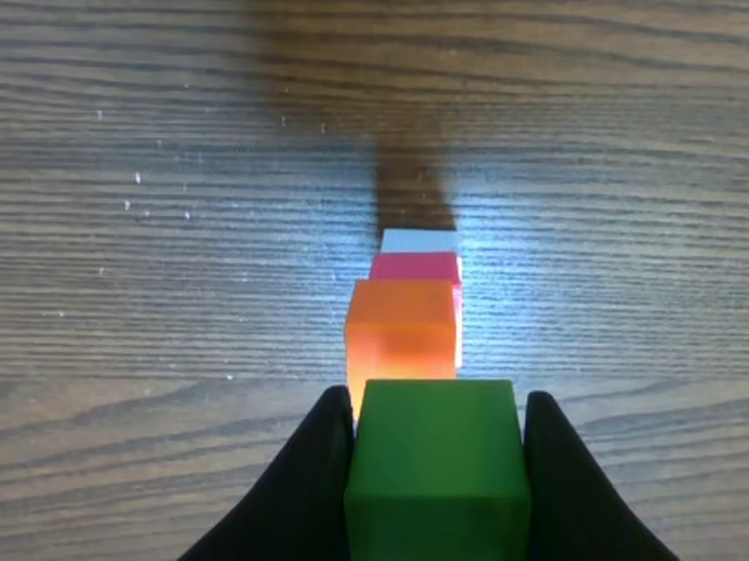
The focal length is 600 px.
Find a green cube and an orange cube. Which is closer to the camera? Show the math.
Green cube: pixel (435, 491), depth ≈ 7.4 cm
Orange cube: pixel (399, 324), depth ≈ 14.3 cm
Compare the depths: 7.4 < 14.3
Closer: green cube
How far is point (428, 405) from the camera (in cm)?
9.0
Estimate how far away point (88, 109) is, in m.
0.20
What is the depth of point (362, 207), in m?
0.21
